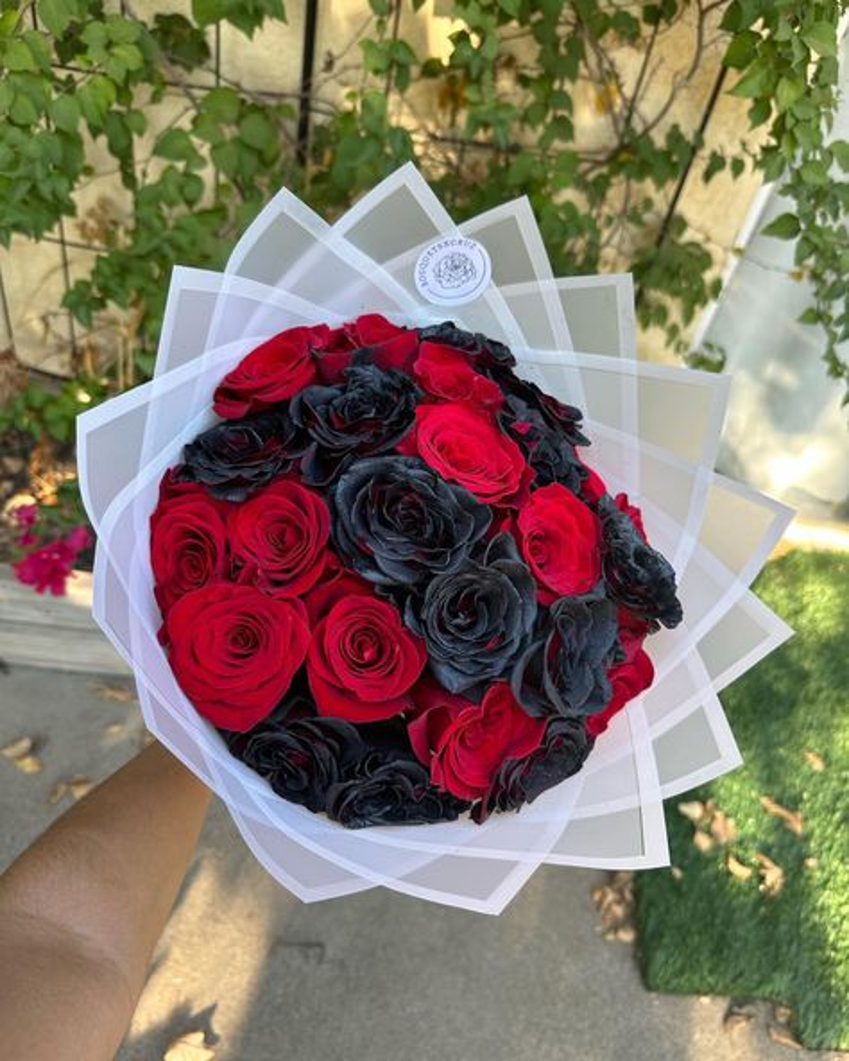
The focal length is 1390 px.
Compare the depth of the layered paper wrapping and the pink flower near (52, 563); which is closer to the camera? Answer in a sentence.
The layered paper wrapping is nearer the lens.

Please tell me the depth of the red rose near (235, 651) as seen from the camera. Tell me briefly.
Estimated at 61.6 centimetres.

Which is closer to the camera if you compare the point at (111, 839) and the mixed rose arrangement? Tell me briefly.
The mixed rose arrangement, I think.

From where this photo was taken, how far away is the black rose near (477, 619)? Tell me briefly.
Around 61.4 centimetres.

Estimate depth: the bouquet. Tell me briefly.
Around 61.4 centimetres.

